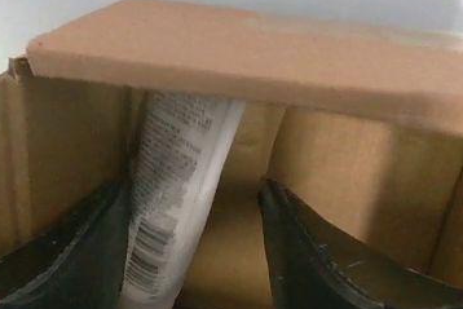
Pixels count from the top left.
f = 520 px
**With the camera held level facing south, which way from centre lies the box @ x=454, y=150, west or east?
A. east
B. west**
B

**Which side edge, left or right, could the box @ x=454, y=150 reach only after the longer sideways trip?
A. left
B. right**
A

